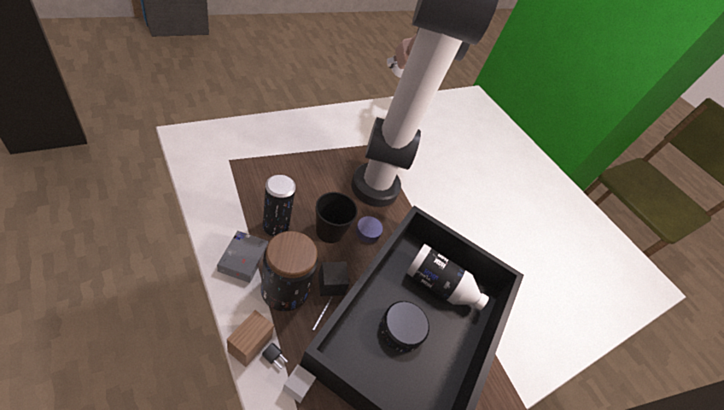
### How far is the cube at (333, 278) from where the picture was taken?
About 70.6 cm

### The cylinder at (369, 229) vs the jar at (288, 271): is the first one farther from the camera?
Yep

### farther from camera: point (235, 354) or point (411, 272)?
Point (411, 272)

